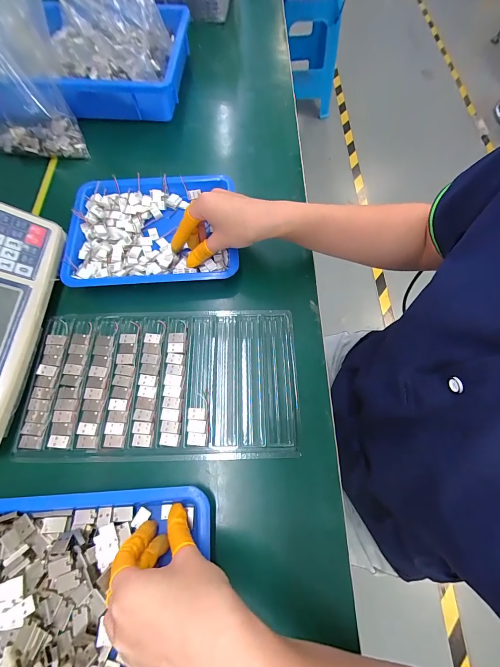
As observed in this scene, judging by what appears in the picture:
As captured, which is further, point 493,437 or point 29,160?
point 29,160

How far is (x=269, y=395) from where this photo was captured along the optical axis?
1.096 feet

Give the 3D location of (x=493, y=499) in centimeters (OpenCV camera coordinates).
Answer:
(13.9, 9.5, 17.1)

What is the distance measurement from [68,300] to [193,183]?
23.0cm

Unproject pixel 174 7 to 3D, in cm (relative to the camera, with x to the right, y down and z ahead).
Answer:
(-13.5, -58.6, 53.5)

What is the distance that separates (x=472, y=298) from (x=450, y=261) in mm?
60

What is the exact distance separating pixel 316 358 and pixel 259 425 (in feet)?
0.327

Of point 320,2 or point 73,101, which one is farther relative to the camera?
point 320,2

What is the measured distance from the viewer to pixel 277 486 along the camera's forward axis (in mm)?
296

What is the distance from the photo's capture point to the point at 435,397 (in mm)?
214

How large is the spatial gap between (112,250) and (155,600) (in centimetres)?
36.0

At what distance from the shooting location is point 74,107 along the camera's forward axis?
0.484 m

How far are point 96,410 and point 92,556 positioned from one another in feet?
0.423

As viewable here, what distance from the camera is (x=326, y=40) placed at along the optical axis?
4.692 feet

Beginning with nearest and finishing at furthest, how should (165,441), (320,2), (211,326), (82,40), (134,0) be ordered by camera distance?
(165,441) < (211,326) < (134,0) < (82,40) < (320,2)

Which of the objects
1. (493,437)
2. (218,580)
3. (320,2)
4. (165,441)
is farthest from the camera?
(320,2)

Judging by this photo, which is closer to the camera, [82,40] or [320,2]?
[82,40]

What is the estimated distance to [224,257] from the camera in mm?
384

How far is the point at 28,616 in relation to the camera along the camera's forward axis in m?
0.236

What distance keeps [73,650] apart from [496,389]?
14.33 inches

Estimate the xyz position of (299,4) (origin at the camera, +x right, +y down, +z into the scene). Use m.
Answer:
(0.213, -1.406, 1.273)

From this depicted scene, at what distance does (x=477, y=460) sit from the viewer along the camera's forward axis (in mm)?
179

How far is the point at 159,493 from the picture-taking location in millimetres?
269
